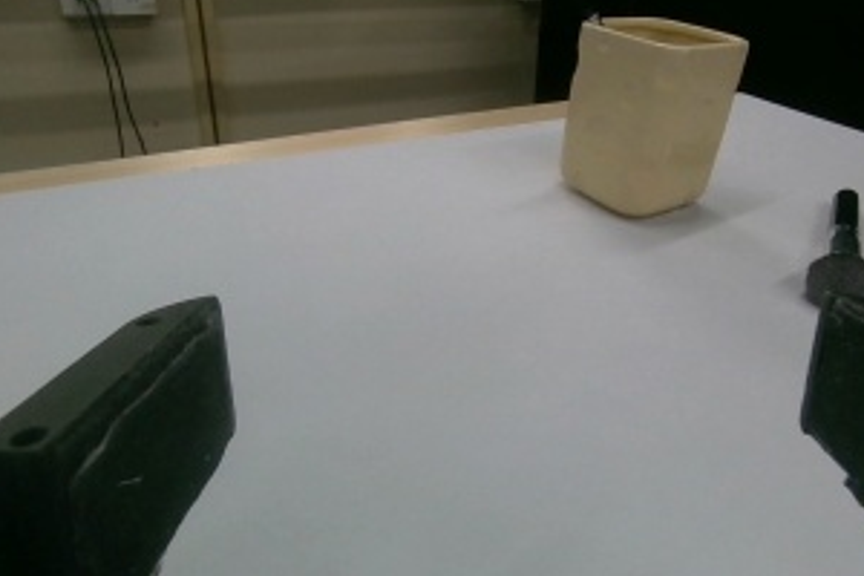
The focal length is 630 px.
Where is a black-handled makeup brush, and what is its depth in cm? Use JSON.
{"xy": [842, 252], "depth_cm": 34.0}
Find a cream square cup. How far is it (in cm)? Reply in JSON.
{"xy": [652, 113], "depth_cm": 36.1}
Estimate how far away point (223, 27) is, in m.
1.392
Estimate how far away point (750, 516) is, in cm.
21.1
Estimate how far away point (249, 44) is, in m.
1.440
